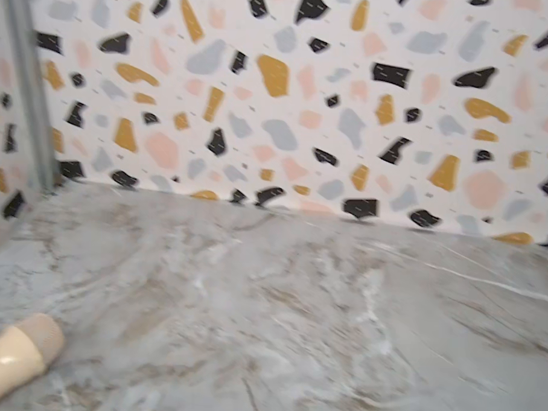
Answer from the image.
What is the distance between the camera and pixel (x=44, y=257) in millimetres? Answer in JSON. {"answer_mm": 469}
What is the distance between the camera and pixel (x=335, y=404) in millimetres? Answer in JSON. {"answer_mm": 367}
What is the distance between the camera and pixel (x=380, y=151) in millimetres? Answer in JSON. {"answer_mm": 646}
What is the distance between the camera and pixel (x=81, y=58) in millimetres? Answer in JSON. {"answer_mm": 586}
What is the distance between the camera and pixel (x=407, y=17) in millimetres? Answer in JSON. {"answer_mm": 563}
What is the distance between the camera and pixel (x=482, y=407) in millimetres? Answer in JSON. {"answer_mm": 393}
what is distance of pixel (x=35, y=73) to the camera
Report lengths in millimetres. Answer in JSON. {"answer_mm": 581}
